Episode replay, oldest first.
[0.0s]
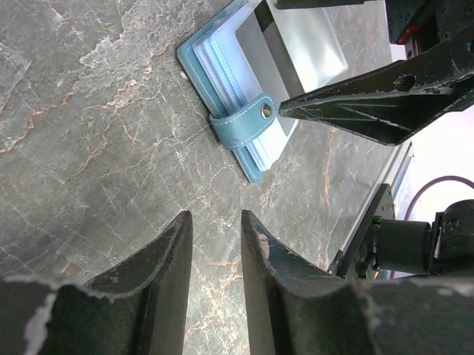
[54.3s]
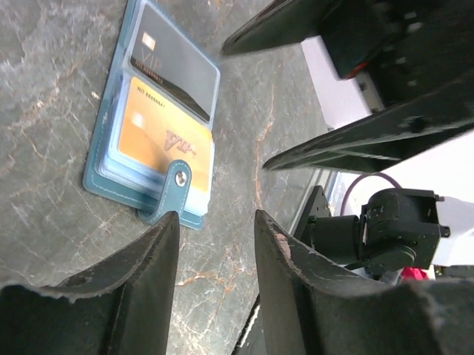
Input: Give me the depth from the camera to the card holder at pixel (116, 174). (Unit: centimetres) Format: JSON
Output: {"value_cm": 17.9}
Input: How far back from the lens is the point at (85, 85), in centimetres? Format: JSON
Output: {"value_cm": 18.3}
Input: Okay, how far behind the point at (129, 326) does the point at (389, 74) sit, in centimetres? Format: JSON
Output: {"value_cm": 13.3}
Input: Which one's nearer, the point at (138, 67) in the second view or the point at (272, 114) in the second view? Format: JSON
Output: {"value": "point at (138, 67) in the second view"}
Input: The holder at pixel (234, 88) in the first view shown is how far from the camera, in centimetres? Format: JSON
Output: {"value_cm": 19.5}
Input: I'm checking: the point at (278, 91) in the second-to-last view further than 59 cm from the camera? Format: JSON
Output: {"value": false}
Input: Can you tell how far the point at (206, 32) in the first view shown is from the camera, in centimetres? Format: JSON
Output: {"value_cm": 18.6}
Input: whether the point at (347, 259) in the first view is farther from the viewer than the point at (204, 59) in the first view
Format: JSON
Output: {"value": true}
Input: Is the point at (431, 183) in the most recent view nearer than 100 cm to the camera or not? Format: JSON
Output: {"value": true}
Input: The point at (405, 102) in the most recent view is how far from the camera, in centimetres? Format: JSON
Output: {"value_cm": 16.3}
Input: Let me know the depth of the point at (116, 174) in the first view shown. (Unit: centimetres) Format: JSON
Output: {"value_cm": 14.8}
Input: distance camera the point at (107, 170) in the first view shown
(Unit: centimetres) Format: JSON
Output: {"value_cm": 14.5}
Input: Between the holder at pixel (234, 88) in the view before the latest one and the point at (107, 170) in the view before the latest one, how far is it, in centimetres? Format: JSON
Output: {"value_cm": 9.2}
